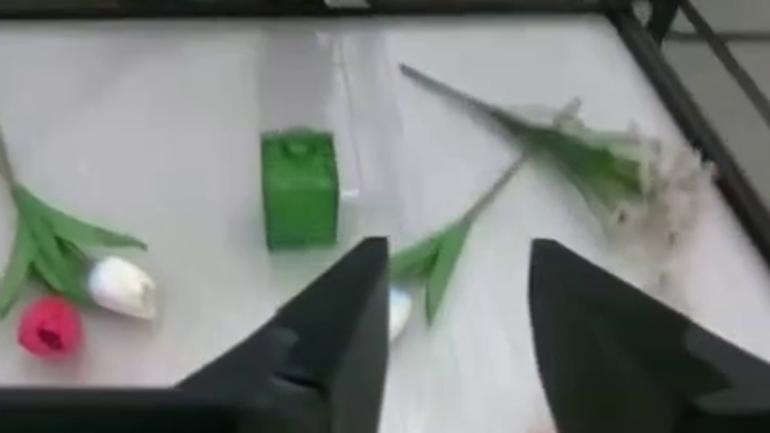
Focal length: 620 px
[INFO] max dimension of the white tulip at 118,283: 4.3 cm.
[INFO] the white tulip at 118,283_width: 2.9 cm.
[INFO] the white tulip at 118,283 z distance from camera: 38.8 cm.
